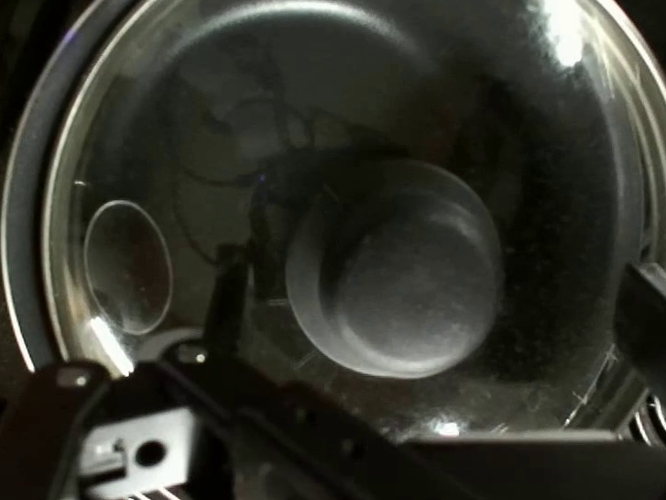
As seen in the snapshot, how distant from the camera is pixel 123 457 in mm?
113

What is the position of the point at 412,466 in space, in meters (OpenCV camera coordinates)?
(0.010, 0.026, 0.083)

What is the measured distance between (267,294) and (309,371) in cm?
2.5

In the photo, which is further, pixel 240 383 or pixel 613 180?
pixel 613 180

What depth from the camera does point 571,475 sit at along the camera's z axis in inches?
3.64

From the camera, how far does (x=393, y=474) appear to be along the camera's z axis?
82 millimetres

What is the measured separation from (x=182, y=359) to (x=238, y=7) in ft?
0.351

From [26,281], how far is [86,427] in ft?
0.291

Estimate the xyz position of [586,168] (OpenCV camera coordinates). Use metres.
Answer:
(0.077, -0.025, 0.207)

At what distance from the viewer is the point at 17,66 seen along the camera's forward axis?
0.834 feet

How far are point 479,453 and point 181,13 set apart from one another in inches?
5.24

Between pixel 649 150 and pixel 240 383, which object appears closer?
pixel 240 383

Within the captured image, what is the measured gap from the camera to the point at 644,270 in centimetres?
15.5

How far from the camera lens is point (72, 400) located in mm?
103

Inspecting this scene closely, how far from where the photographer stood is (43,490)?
8.5 centimetres

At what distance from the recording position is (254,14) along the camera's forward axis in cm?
18.3

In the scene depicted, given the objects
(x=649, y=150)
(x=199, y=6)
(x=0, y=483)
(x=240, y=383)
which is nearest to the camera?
(x=0, y=483)

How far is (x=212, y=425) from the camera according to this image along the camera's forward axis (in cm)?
10.2

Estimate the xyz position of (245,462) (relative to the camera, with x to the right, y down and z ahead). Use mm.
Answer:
(-12, 30, 95)

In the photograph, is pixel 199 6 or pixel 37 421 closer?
pixel 37 421

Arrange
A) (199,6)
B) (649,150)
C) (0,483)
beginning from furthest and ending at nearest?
(649,150)
(199,6)
(0,483)

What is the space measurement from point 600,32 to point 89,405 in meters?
0.165
